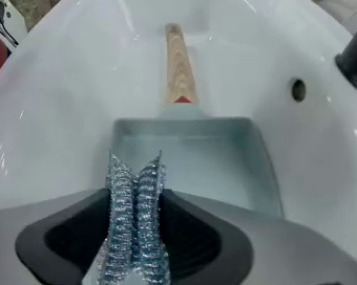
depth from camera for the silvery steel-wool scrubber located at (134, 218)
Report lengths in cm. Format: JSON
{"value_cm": 9.0}
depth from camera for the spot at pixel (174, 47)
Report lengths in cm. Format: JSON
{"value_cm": 19.6}
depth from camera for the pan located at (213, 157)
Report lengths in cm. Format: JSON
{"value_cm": 19.0}
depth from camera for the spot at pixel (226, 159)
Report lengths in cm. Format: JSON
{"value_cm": 18.9}
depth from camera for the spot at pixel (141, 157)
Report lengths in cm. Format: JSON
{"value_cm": 18.6}
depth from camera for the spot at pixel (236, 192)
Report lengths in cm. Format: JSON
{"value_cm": 17.8}
